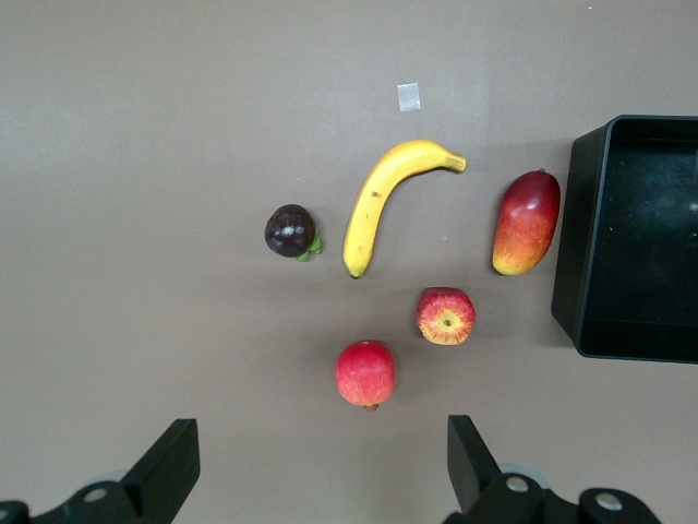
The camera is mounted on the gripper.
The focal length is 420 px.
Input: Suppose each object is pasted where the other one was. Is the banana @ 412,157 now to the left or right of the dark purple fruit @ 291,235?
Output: left
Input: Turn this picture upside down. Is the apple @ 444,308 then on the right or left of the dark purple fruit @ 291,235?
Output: left
